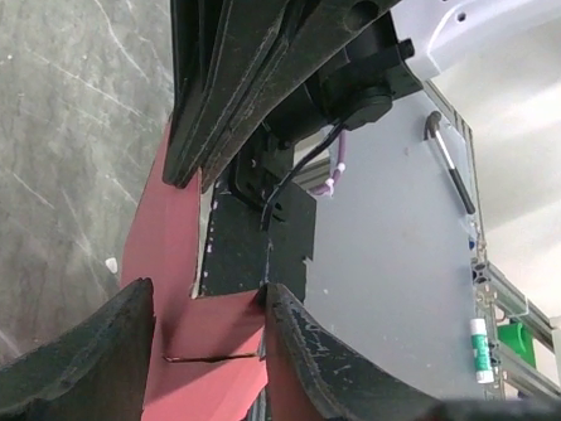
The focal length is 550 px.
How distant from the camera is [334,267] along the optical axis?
0.530 m

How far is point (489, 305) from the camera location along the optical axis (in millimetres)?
813

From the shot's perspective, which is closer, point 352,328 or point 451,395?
point 352,328

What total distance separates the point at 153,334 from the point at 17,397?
8.0 centimetres

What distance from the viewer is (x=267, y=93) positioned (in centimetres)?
15.9

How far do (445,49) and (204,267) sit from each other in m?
0.229

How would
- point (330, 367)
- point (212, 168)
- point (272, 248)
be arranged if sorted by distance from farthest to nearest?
point (272, 248), point (212, 168), point (330, 367)

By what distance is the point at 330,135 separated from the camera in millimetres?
449

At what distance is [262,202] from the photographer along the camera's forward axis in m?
0.459

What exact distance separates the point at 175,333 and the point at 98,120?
0.242 m

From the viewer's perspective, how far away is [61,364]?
3.28 inches

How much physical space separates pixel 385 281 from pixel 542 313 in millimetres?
497

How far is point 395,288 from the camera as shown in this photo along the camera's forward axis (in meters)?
0.614

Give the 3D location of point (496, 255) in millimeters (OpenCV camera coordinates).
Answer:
(716, 152, 1888)

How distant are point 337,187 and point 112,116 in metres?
0.275

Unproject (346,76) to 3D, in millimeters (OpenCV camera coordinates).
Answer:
(47, -99, 411)

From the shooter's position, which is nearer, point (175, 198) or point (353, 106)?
point (175, 198)

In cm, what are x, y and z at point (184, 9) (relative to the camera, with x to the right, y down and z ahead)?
(-3.2, -6.6, 17.8)

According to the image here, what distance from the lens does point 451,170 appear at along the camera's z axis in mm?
855

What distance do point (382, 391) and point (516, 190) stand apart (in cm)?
159.2

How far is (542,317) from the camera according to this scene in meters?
0.953

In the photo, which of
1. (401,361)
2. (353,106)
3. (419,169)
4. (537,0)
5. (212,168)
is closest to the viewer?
(212,168)

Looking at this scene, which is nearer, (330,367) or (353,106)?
(330,367)
